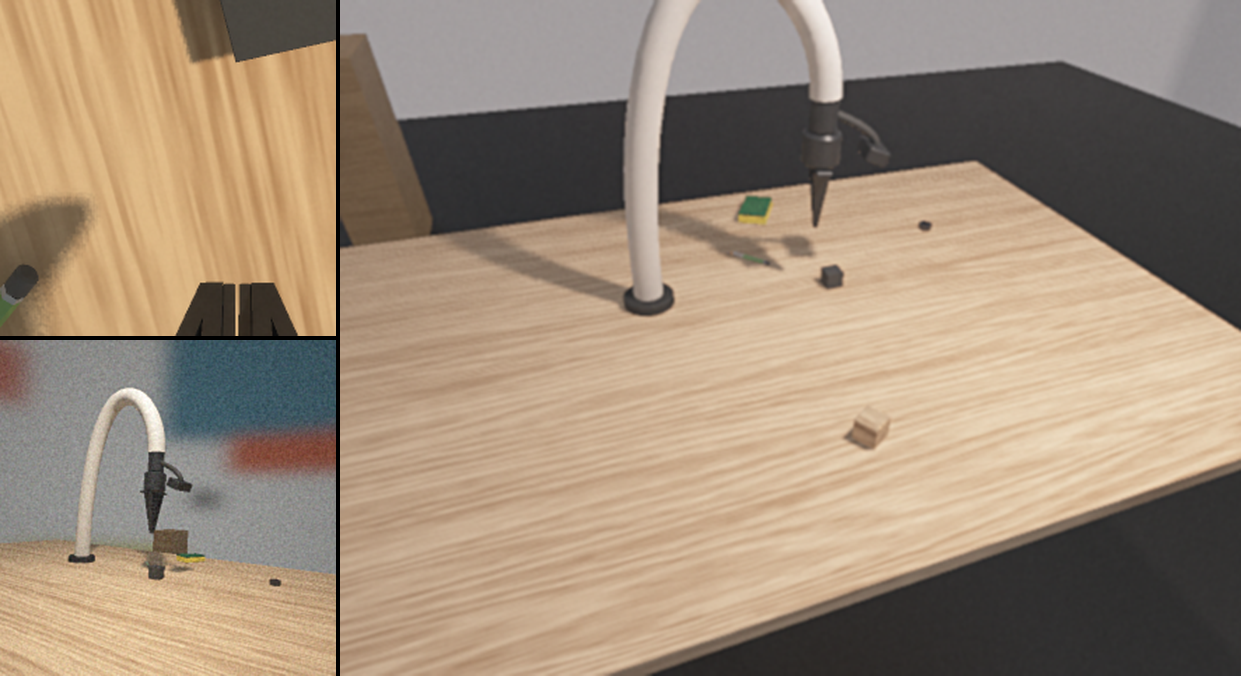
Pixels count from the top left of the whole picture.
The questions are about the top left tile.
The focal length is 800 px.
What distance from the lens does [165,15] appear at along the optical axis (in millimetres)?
246

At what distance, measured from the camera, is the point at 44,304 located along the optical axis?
300 mm

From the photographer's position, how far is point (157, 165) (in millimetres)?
270

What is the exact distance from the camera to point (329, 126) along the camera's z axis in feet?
0.846

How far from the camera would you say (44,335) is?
30.6 cm
